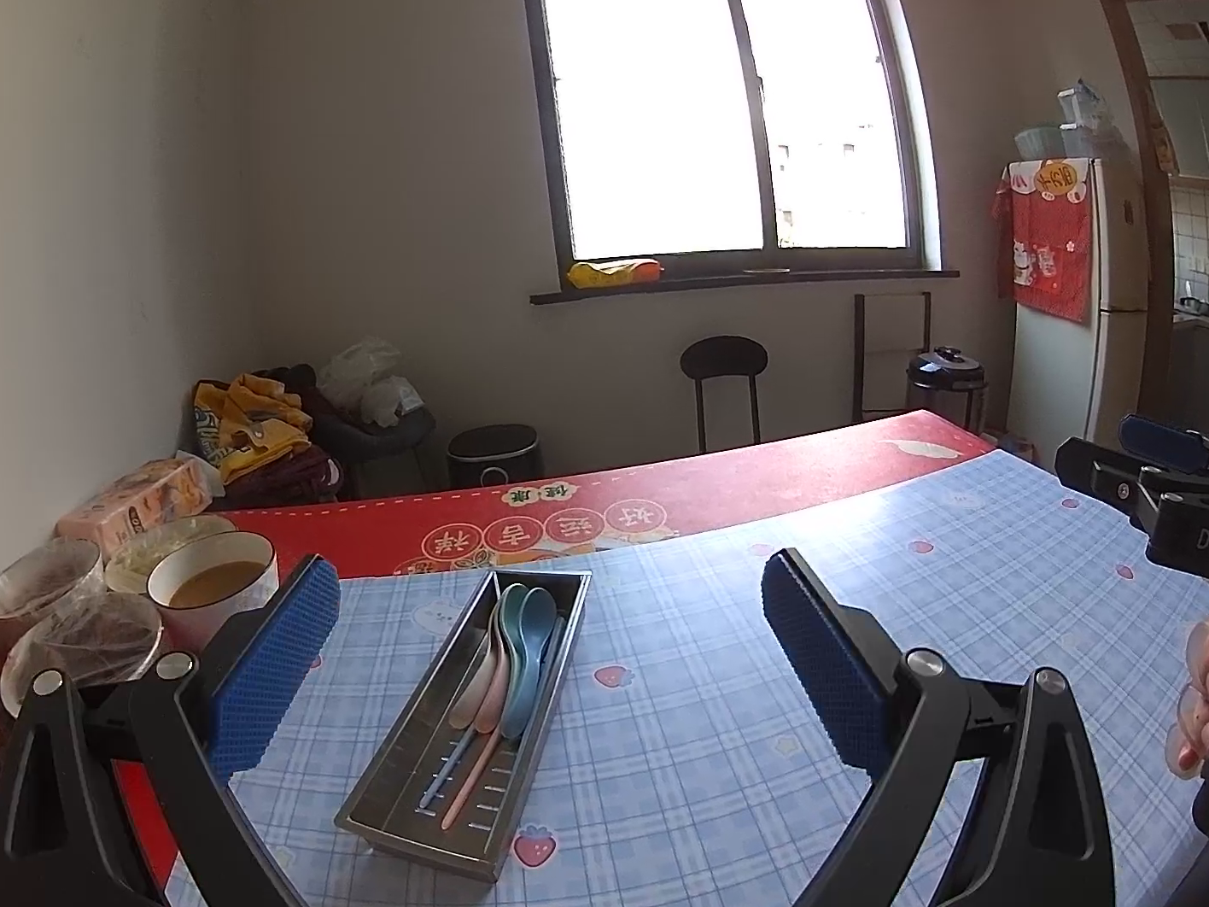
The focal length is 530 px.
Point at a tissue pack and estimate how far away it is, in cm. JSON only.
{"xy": [142, 499], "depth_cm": 58.3}
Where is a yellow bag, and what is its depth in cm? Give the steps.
Position in the image: (613, 272)
Edge pixels: (566, 276), (662, 272)
Span in the image = √((662 - 566)² + (276 - 272)²) = 96 px
True span ≈ 25.9 cm
Distance = focal length × true span / span in the image = 530 × 25.9 / 96 = 143.0 cm
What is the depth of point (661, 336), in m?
1.432
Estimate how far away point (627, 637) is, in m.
0.409
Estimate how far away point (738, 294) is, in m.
1.425
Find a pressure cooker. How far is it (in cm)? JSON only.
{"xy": [946, 383], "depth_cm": 116.8}
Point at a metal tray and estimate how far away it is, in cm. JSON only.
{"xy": [389, 793], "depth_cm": 25.5}
